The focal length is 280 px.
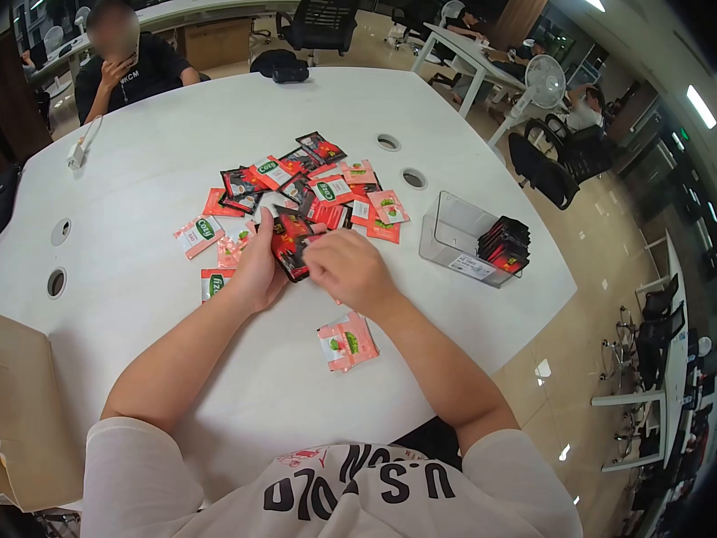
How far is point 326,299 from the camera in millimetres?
411

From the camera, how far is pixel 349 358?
0.381 m

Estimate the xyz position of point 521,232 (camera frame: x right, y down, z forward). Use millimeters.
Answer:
(318, -70, 465)

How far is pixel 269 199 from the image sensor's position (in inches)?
18.27

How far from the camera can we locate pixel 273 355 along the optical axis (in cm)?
35.9

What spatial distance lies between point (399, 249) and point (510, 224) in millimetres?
224

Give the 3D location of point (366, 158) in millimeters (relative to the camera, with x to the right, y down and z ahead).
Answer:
(19, -241, 569)

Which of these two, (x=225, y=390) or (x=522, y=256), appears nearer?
(x=225, y=390)

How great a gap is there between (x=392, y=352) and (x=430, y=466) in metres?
0.186

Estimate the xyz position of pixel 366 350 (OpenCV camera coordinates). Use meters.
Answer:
(0.013, 0.119, 0.390)

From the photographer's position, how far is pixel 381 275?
0.329 meters

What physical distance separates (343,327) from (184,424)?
276 mm

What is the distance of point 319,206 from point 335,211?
3.0 centimetres

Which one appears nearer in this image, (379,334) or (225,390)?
(225,390)

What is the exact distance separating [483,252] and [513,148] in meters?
1.380

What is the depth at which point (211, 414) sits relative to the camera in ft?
0.969

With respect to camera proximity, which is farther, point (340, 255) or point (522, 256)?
point (522, 256)

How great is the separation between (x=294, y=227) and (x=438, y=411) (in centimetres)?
34.7

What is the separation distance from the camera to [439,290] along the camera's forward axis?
1.571 ft

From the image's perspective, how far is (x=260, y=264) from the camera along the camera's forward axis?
0.324 meters

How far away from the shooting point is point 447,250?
49.8 cm
